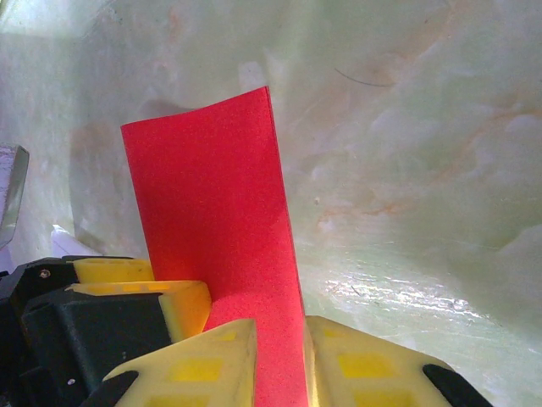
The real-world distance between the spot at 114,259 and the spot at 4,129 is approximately 31.6 centimetres.
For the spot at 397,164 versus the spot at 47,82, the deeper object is the spot at 47,82.
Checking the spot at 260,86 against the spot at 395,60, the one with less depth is the spot at 395,60.
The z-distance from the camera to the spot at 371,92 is 10.3 centimetres.
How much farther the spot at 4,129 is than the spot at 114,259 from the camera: 18.8 centimetres.
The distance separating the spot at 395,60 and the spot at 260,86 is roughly 5.4 centimetres.
